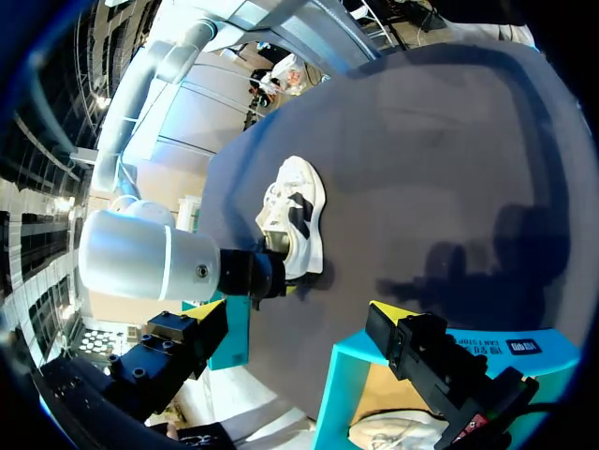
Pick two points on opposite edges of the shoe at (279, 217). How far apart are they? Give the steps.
Physical size: about 13.1 cm
Endpoints: (257, 216), (319, 219)
Size in pixels = sqrt((319 - 257)^2 + (219 - 216)^2) = 62 px
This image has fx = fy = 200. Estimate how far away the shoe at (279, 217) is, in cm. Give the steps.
Distance from the camera = focal length * physical size / size in pixels = 200 * 13.1 / 62 = 42.3 cm
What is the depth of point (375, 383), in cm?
26.9
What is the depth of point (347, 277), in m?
0.369
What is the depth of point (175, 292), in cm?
19.8
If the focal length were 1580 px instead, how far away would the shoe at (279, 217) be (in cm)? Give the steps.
Distance from the camera = focal length * physical size / size in pixels = 1580 * 13.1 / 62 = 333.8 cm
